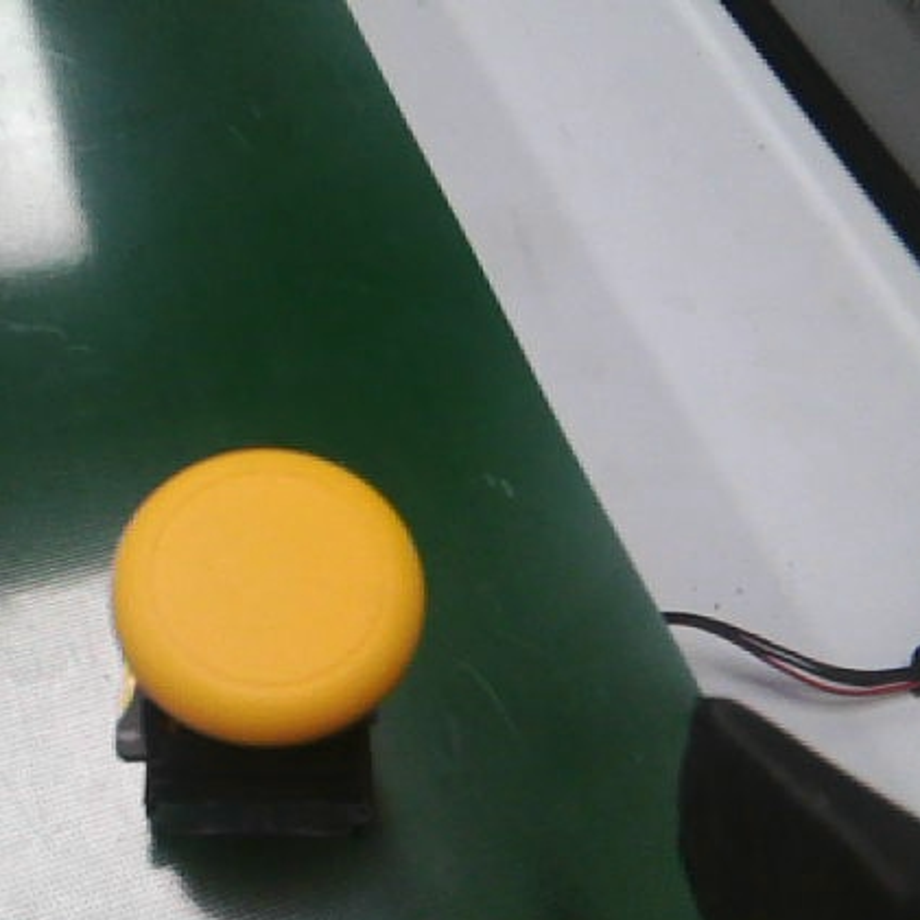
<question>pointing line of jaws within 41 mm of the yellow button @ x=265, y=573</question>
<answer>yes</answer>
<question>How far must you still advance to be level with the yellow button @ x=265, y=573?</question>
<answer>14 mm</answer>
